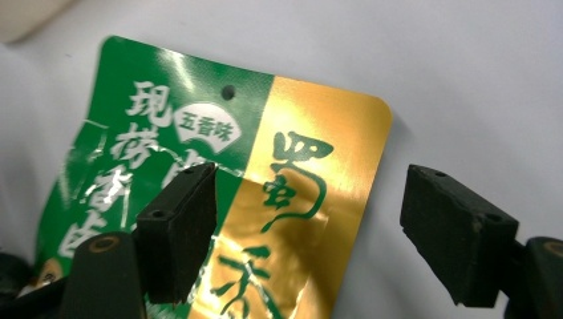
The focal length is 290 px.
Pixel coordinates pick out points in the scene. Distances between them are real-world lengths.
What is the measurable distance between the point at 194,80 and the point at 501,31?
0.526ft

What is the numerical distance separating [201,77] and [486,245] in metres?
0.15

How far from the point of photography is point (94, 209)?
15.2cm

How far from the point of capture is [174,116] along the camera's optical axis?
0.524ft

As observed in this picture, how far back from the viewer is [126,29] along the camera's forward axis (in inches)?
7.64

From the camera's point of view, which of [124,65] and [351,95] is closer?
[351,95]

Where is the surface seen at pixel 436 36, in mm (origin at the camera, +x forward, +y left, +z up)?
(150, -81, 64)

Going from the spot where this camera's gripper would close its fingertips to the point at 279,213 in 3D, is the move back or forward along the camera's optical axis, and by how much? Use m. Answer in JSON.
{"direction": "forward", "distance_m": 0.027}

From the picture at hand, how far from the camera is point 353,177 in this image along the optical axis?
0.438 feet

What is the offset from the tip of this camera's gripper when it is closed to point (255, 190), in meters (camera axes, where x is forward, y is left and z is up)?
(0.031, 0.021, -0.009)

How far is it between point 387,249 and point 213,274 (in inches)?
3.24

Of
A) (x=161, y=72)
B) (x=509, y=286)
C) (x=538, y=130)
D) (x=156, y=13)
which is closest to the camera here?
(x=509, y=286)

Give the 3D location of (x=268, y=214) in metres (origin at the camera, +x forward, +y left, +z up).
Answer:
(0.140, 0.006, -0.027)

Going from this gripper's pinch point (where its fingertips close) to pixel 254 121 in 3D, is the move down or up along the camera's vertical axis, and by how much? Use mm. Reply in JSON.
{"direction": "up", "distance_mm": 26}

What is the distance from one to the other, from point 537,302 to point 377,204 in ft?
0.28

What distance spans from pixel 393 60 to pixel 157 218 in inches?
5.51

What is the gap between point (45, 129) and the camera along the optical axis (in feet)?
0.62

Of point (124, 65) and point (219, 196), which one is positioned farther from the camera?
point (124, 65)

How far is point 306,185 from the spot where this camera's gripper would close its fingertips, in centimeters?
2.7

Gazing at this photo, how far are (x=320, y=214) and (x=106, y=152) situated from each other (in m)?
0.12

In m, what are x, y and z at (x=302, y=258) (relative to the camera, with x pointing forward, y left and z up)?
(0.133, -0.010, -0.046)

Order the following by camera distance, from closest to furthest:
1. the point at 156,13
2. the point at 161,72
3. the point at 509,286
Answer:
the point at 509,286
the point at 161,72
the point at 156,13

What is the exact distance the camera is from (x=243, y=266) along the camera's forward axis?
137 mm

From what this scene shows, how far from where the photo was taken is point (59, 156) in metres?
0.18

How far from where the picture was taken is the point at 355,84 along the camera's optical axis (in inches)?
6.02

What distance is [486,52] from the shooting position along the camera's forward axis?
0.14 metres

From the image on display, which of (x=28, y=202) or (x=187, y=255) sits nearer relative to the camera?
(x=187, y=255)
